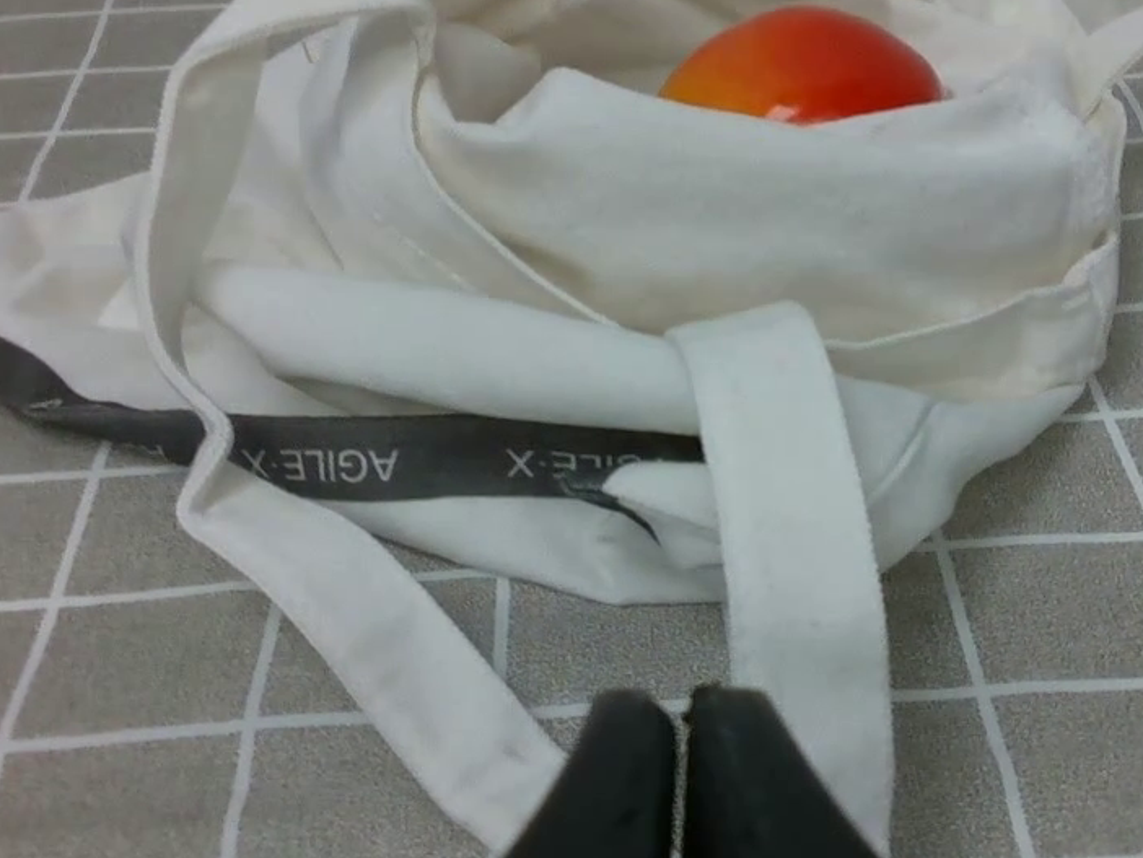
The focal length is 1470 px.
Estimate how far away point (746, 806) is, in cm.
9.4
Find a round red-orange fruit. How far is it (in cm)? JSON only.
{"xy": [803, 65], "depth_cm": 33.4}
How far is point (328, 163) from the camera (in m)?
0.322
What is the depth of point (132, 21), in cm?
50.5
